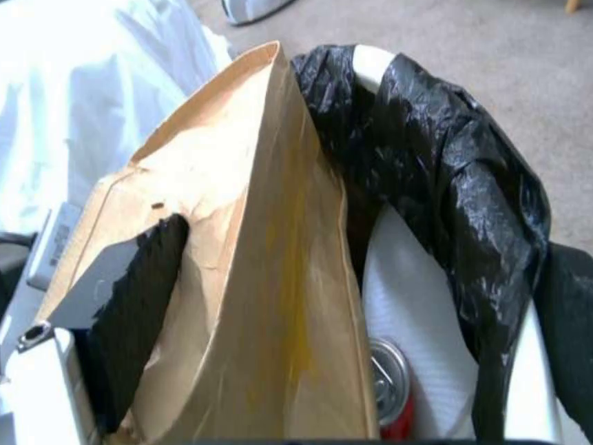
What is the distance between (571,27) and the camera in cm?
102.7

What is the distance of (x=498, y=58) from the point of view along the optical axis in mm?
1049

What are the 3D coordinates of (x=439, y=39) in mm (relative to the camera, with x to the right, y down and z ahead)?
(539, -517, 1246)

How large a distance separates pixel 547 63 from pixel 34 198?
123.2 centimetres

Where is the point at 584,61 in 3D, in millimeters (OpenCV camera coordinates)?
(794, -332, 910)

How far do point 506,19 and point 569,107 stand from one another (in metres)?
0.498

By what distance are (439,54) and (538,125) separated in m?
0.455

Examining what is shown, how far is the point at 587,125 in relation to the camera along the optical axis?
2.531ft

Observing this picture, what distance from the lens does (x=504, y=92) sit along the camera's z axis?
3.070 feet

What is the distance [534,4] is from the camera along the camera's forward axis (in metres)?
1.184

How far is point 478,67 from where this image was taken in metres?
1.054

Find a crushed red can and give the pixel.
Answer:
(389, 386)

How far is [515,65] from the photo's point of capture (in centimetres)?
99.7

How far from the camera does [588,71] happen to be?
883mm
